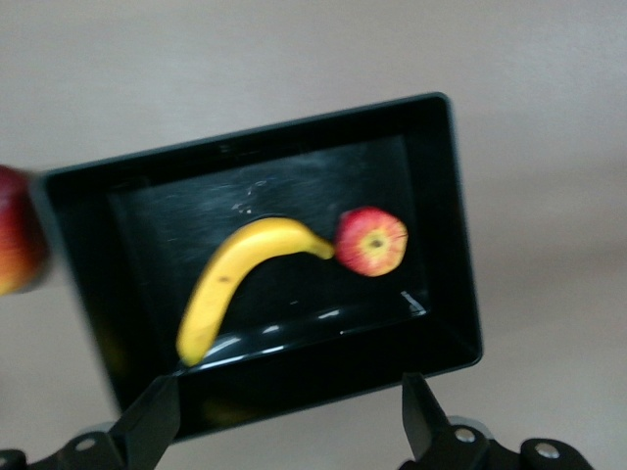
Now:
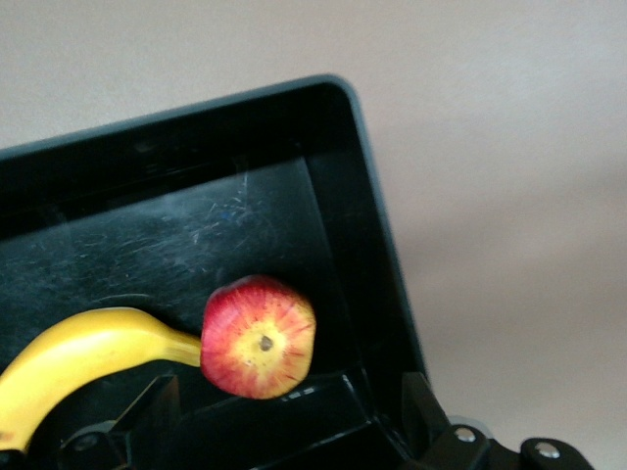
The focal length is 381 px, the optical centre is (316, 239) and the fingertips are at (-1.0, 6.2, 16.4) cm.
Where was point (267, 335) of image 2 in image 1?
[379, 238]
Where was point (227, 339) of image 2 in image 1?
[358, 237]
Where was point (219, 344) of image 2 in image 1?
[353, 239]
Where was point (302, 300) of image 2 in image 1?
[400, 221]
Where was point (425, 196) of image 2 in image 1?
[479, 167]
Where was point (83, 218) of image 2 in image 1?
[263, 162]
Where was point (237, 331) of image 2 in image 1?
[363, 233]
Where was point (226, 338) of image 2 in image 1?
[357, 236]
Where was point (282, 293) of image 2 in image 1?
[389, 215]
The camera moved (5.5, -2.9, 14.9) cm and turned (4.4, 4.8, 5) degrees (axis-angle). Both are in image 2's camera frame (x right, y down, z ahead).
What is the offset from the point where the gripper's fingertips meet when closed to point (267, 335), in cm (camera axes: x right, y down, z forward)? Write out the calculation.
In image 1: (379, 238)
Lens distortion: small
With the camera's turn undone = (379, 238) rotated by (-4.4, -4.8, -5) degrees = (348, 263)
Parallax in x = 348 - 267 = 81 px
Pixels from centre = 348 - 316 = 32 px
Depth = (focal length * move right - pixels from centre * move ahead) / parallax = (381 * 5.5 - 32 * 14.9) / 81 = (2095.5 - 476.8) / 81 = 1618.7 / 81 = 20.0 cm
Right of the camera = (x - centre x) * depth / focal length = (267 - 316) * 20.0 / 381 = -2.6 cm
Down from the camera = (y - centre y) * depth / focal length = (335 - 239) * 20.0 / 381 = 5.0 cm
Offset = (right, down, depth) - fingertips = (-2.6, 5.0, 20.0) - (-1.0, 6.2, 16.4) = (-1.6, -1.2, 3.6) cm
Would the fingertips close on that exact spot? no
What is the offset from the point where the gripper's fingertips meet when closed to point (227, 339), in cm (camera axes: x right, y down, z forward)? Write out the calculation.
In image 1: (358, 237)
Lens distortion: small
With the camera's turn undone = (358, 237) rotated by (-4.4, -4.8, -5) degrees = (327, 264)
Parallax in x = 327 - 227 = 100 px
Pixels from centre = 327 - 316 = 11 px
Depth = (focal length * move right - pixels from centre * move ahead) / parallax = (381 * 5.5 - 11 * 14.9) / 100 = (2095.5 - 163.9) / 100 = 1931.6 / 100 = 19.3 cm
Right of the camera = (x - centre x) * depth / focal length = (227 - 316) * 19.3 / 381 = -4.5 cm
Down from the camera = (y - centre y) * depth / focal length = (339 - 239) * 19.3 / 381 = 5.1 cm
Offset = (right, down, depth) - fingertips = (-4.5, 5.1, 19.3) - (-1.0, 6.2, 16.4) = (-3.5, -1.1, 2.9) cm
Would the fingertips close on that exact spot? no
